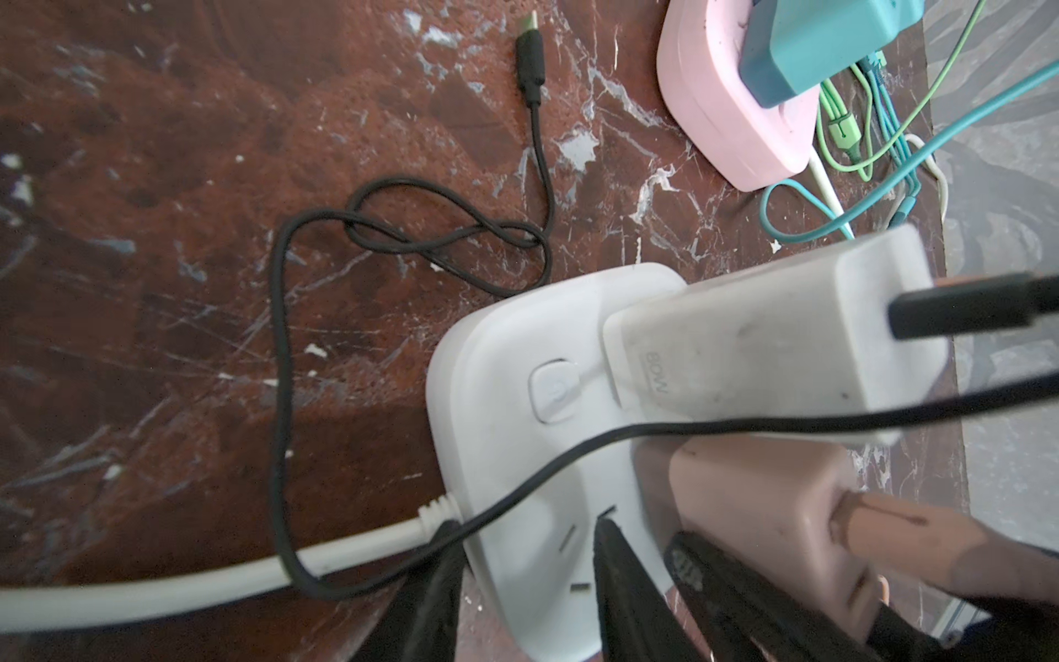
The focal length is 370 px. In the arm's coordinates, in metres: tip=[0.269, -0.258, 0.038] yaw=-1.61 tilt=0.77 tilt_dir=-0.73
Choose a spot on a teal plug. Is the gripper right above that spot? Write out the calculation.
Teal plug: at (829, 44)
Going straight down, the gripper lands at: (523, 544)
Gap right in the image ≈ 0.114 m
Gap up in the image ≈ 0.155 m
Image right, in the arm's axes = (cos(yaw), sin(yaw)) = (cos(-1.61), sin(-1.61)) = (-0.039, -0.999)
Image up, in the arm's axes = (-sin(yaw), cos(yaw)) = (0.999, -0.039)
Move = gap right * image right + gap up * image up = 0.114 * (-0.039, -0.999) + 0.155 * (0.999, -0.039) = (0.150, -0.120) m
Goal = tip + move = (0.269, -0.258) + (0.150, -0.120) = (0.419, -0.378) m
Distance to move = sqrt(0.150^2 + (-0.120)^2) = 0.192 m
Lined up (within 0.02 m)? 0.192 >= 0.02, so no
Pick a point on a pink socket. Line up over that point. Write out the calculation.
Pink socket: at (716, 115)
Going straight down, the gripper lands at: (523, 544)
Gap right in the image ≈ 0.108 m
Gap up in the image ≈ 0.149 m
Image right, in the arm's axes = (cos(yaw), sin(yaw)) = (cos(-1.61), sin(-1.61)) = (-0.039, -0.999)
Image up, in the arm's axes = (-sin(yaw), cos(yaw)) = (0.999, -0.039)
Move = gap right * image right + gap up * image up = 0.108 * (-0.039, -0.999) + 0.149 * (0.999, -0.039) = (0.145, -0.114) m
Goal = tip + move = (0.269, -0.258) + (0.145, -0.114) = (0.414, -0.372) m
Distance to move = sqrt(0.145^2 + (-0.114)^2) = 0.184 m
Lined up before moving (within 0.02 m)? 0.184 >= 0.02, so no
